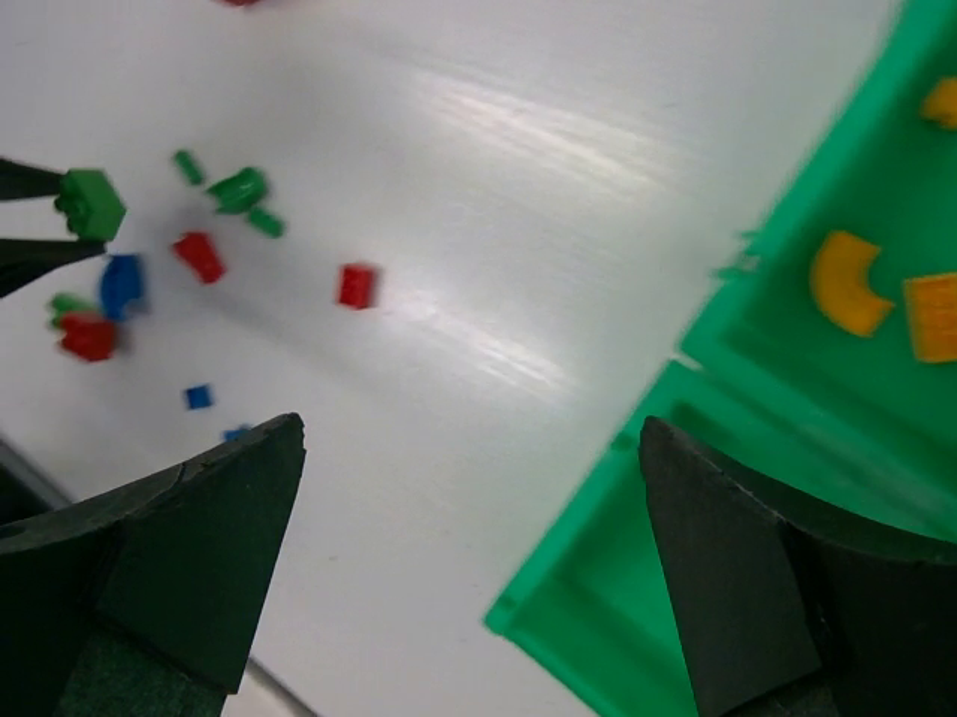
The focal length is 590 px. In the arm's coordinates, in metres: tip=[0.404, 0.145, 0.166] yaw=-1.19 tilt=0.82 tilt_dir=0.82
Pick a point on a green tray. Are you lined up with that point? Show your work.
Green tray: pixel (835, 411)
Where the gripper would land if it went straight down: (614, 350)
Gap right in the picture ≈ 0.089 m
Gap up in the picture ≈ -0.007 m
Picture right, in the arm's axes = (cos(yaw), sin(yaw)) = (cos(-1.19), sin(-1.19)) = (0.372, -0.928)
Picture up, in the arm's axes = (-sin(yaw), cos(yaw)) = (0.928, 0.372)
Move = gap right × picture right + gap up × picture up = 0.089 × (0.372, -0.928) + (-0.007) × (0.928, 0.372) = (0.027, -0.085) m
Target = tip + move = (0.404, 0.145) + (0.027, -0.085) = (0.431, 0.060) m
Distance to move = √(0.027² + (-0.085)²) = 0.089 m
Lined up (within 0.02 m)? 0.089 ≥ 0.02, so no
